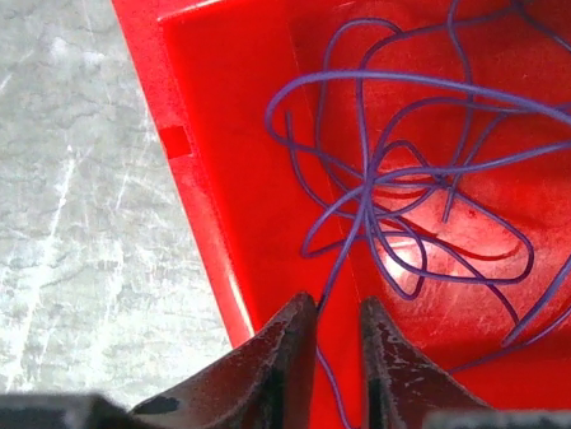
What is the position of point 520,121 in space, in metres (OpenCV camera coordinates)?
(0.078, -0.031, 0.175)

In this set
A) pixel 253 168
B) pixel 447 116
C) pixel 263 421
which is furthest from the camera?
pixel 447 116

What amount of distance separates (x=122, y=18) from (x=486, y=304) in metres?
0.15

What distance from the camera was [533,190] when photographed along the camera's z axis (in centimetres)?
18.0

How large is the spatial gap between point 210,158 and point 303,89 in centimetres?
6.8

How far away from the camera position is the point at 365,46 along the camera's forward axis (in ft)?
0.60

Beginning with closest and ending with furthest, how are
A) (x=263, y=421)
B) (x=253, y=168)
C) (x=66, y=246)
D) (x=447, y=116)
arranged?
(x=263, y=421), (x=253, y=168), (x=447, y=116), (x=66, y=246)

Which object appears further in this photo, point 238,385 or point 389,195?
point 389,195

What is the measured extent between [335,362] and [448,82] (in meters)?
0.10

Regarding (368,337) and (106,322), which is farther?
(106,322)

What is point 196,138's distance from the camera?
0.428 feet

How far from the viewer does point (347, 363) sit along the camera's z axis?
7.73 inches

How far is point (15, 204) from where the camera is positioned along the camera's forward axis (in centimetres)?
26.1

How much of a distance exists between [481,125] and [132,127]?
134mm

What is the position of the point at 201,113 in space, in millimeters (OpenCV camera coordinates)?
(-19, -23, 132)

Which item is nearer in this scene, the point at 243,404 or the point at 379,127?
the point at 243,404

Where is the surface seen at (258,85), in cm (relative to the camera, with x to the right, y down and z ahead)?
(-0.7, -3.6, 16.1)

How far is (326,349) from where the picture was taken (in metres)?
0.18

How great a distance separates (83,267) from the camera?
0.856 ft

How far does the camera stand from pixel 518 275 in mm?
192

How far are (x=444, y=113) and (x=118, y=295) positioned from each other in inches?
6.55

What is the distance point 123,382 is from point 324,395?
0.442 feet

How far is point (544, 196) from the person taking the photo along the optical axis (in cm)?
18.0
